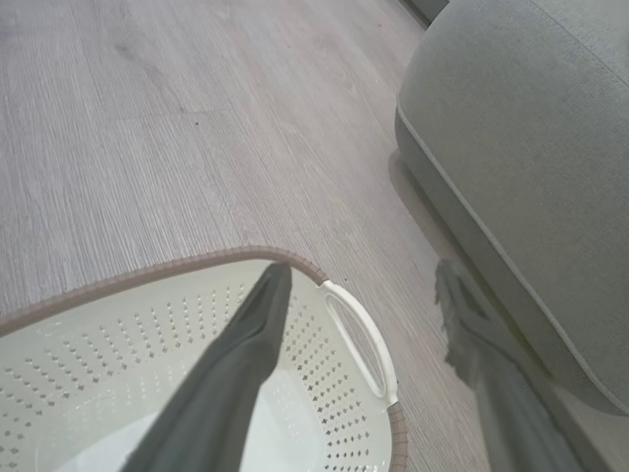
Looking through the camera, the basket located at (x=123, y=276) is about 294mm away.
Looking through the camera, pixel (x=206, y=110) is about 625mm away.
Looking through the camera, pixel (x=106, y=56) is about 632mm away.
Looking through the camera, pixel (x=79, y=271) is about 446mm away.
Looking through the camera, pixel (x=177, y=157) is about 561mm away.
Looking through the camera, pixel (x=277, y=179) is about 586mm away.
